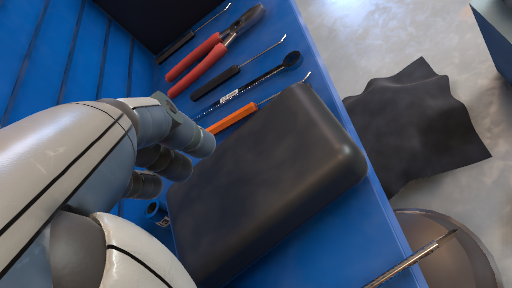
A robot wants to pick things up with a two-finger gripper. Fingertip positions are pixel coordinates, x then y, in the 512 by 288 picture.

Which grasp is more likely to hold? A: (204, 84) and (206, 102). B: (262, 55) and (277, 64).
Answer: A

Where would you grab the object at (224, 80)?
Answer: [[234, 62], [235, 84]]

